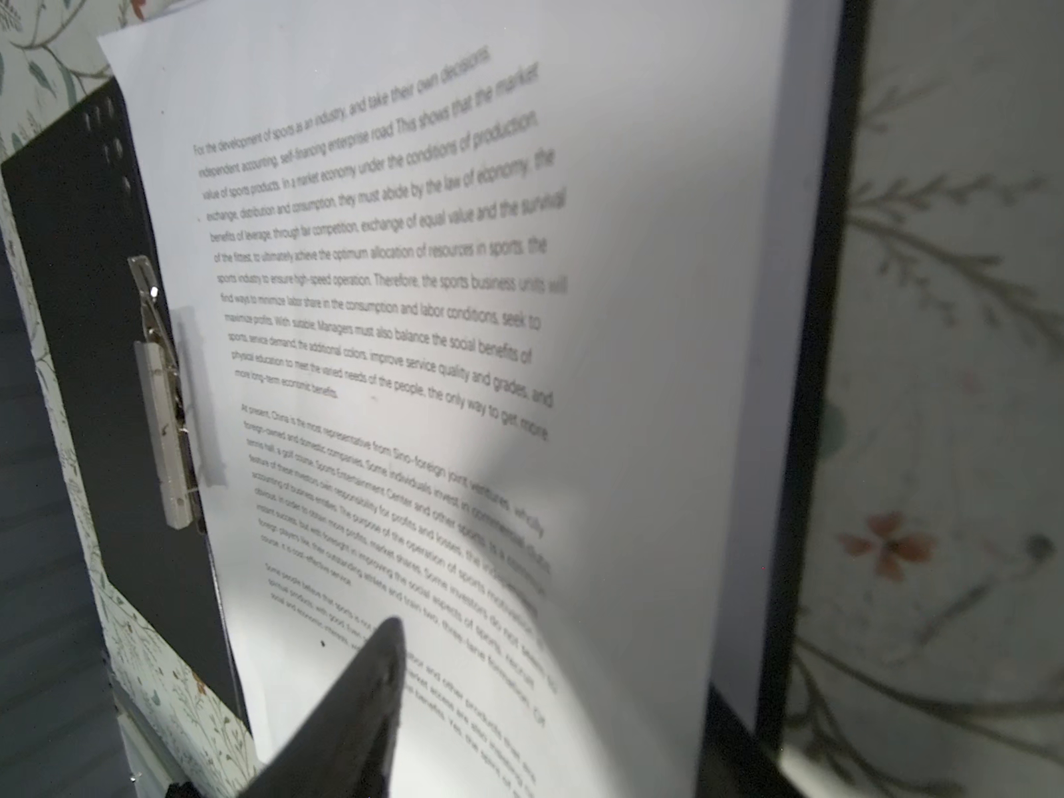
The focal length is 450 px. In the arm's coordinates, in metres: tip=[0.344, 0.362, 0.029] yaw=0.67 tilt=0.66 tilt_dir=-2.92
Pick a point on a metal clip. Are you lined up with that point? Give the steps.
Metal clip: pixel (155, 350)
Going straight down, the gripper lands at: (544, 616)
Error right in the image ≈ -0.152 m
Error up in the image ≈ 0.049 m
Image right, in the arm's axes = (cos(yaw), sin(yaw)) = (cos(0.67), sin(0.67)) = (0.784, 0.621)
Image up, in the arm's axes = (-sin(yaw), cos(yaw)) = (-0.621, 0.784)
Move = error right · image right + error up · image up = -0.152 · (0.784, 0.621) + 0.049 · (-0.621, 0.784) = (-0.150, -0.056) m
Goal = tip + move = (0.344, 0.362) + (-0.150, -0.056) = (0.194, 0.306) m
Distance to move = √((-0.150)² + (-0.056)²) = 0.160 m
Lined up (within 0.02 m)? 0.160 ≥ 0.02, so no
